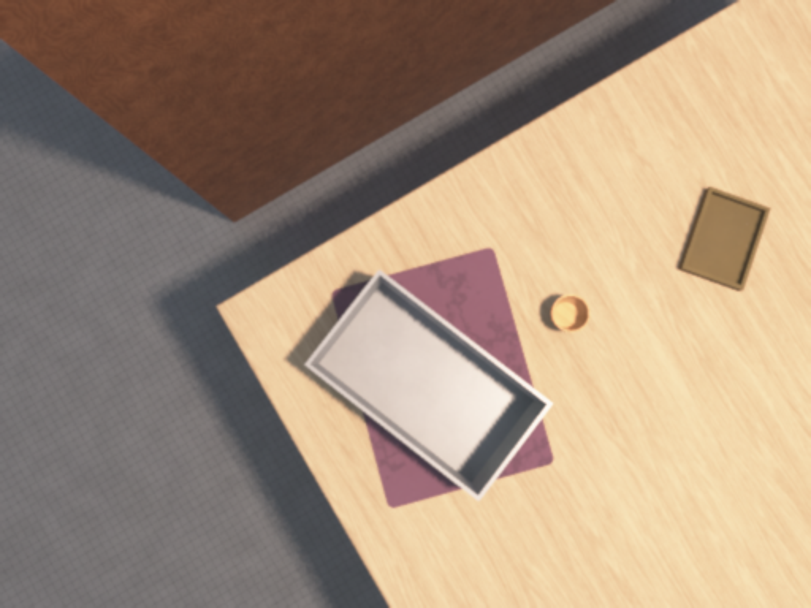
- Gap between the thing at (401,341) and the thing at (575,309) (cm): 8.1
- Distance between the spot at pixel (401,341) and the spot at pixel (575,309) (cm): 22.1
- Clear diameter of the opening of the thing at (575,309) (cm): 4.2
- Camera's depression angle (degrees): 86
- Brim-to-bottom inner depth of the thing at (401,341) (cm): 8.7
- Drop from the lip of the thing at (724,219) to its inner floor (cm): 1.1
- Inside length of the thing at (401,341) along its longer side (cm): 23.8
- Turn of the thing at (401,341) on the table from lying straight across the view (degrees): 38
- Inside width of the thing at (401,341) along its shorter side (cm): 12.8
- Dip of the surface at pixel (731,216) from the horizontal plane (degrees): 0
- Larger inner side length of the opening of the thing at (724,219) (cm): 10.0
